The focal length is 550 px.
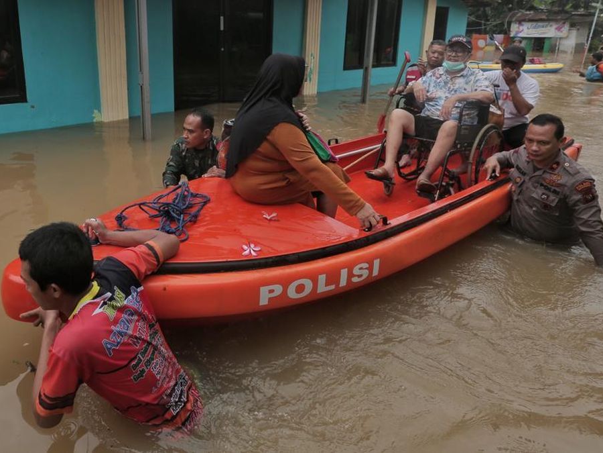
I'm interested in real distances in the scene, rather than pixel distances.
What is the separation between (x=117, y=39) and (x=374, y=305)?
6102 mm

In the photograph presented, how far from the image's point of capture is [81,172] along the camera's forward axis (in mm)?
5607

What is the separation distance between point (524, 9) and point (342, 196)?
3261 centimetres

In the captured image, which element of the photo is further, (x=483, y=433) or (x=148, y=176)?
(x=148, y=176)

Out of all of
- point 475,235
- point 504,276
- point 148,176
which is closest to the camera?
point 504,276

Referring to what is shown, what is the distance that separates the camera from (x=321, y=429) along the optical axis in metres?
2.35

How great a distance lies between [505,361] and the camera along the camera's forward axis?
2.88m

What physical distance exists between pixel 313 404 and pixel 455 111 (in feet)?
9.39

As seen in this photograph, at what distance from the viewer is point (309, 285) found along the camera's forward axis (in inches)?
107

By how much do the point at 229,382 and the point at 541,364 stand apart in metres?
1.61

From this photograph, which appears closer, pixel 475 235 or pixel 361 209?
pixel 361 209

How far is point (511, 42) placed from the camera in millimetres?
24927

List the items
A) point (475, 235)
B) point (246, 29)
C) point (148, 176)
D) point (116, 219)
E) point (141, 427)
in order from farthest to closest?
1. point (246, 29)
2. point (148, 176)
3. point (475, 235)
4. point (116, 219)
5. point (141, 427)

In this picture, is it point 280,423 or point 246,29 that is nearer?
point 280,423

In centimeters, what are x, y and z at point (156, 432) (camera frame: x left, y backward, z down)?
(58, -220, 82)

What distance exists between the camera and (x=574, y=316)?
3.35 meters

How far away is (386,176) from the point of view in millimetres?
4118

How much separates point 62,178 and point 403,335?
152 inches

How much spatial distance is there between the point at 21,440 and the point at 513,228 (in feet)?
12.2

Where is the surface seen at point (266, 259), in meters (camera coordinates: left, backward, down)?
(0.17, -2.63, 0.16)

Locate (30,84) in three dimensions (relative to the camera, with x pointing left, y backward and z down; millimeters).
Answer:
(3449, -6958, -1808)

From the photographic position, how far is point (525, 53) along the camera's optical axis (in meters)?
4.91

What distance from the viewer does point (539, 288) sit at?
3.68m
